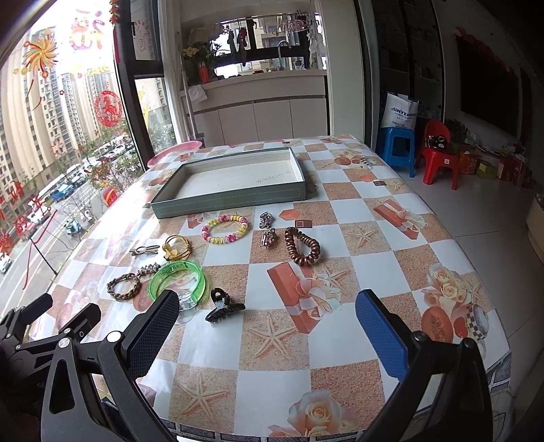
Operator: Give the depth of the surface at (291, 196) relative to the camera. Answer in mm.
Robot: Approx. 354 mm
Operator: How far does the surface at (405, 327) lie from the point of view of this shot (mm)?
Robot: Approx. 67 mm
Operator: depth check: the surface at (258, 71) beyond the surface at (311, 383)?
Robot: Yes
